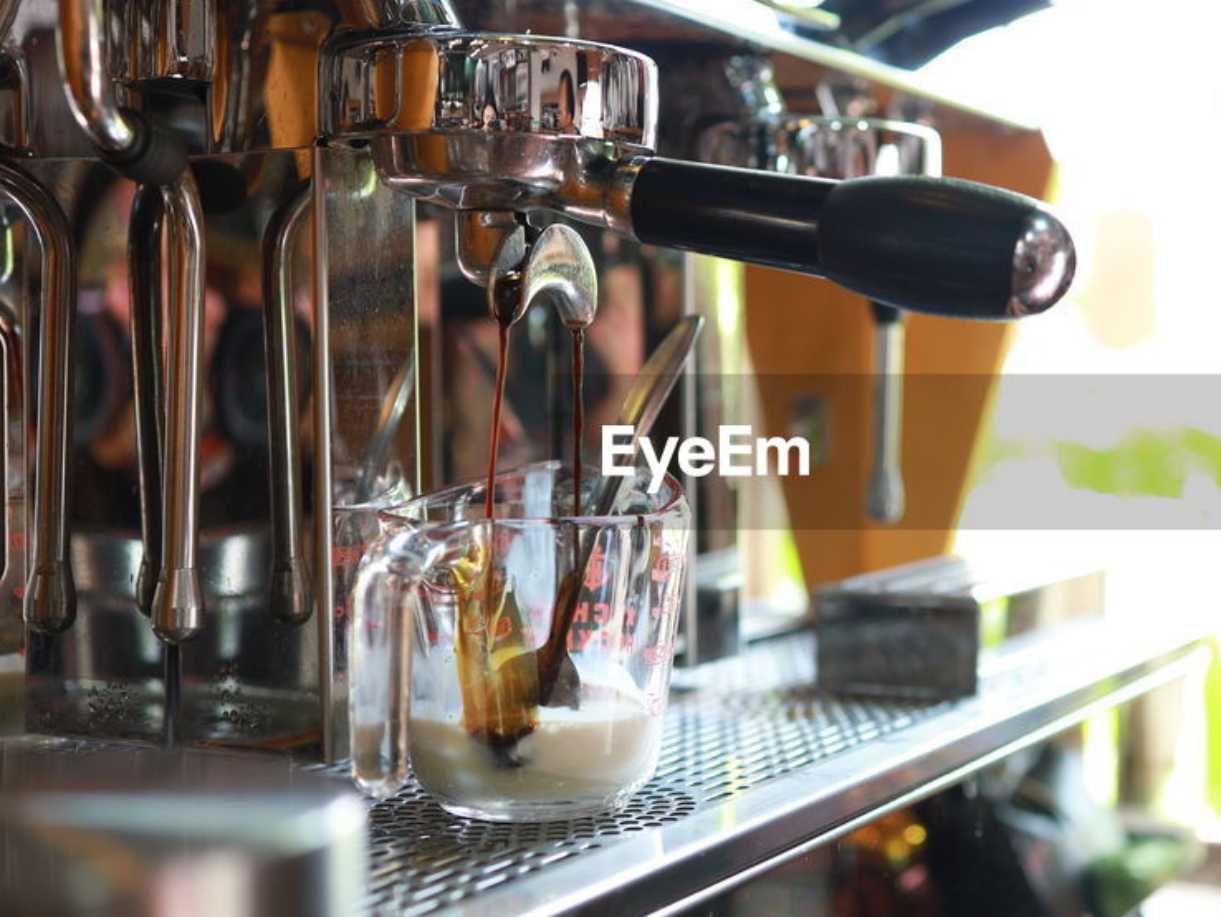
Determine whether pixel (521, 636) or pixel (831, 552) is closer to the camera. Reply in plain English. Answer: It's pixel (521, 636).
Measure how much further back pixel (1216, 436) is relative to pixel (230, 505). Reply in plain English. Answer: Close to 32.6 inches.
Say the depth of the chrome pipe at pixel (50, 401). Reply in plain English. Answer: I'd say 34.5 inches.
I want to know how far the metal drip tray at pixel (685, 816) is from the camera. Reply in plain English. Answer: The metal drip tray at pixel (685, 816) sits about 32.9 inches away.
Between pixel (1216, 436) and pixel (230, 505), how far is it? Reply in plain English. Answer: The distance is about 36.1 inches.
